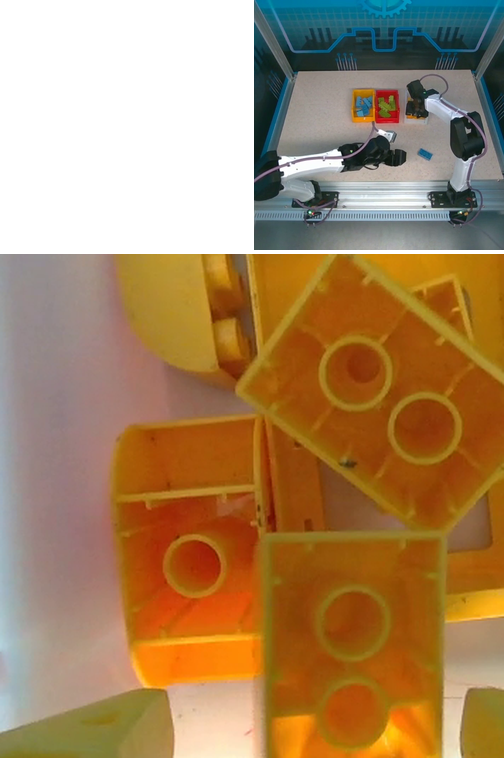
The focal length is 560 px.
How far is the long yellow brick located at (348, 703) from where the fingertips are? Answer: 0.007 meters
